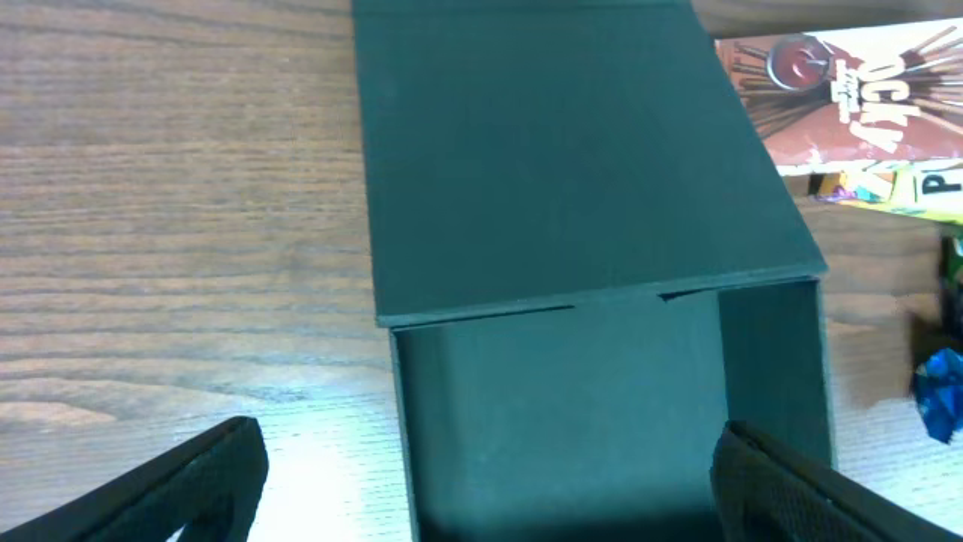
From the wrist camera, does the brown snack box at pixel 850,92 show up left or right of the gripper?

With the gripper as reference, the brown snack box at pixel 850,92 sits to the right.

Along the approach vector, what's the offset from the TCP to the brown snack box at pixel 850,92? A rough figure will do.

Only counting the approach direction, the brown snack box at pixel 850,92 is forward of the fingertip plane by 23 cm.

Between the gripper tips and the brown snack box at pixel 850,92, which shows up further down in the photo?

In the photo, the gripper tips appear further down.

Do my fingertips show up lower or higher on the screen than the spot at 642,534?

The fingertips are higher in the photo.

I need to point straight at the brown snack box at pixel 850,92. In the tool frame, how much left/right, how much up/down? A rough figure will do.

To line the gripper up with the brown snack box at pixel 850,92 in its own frame, it should move 21 cm right and 4 cm up.

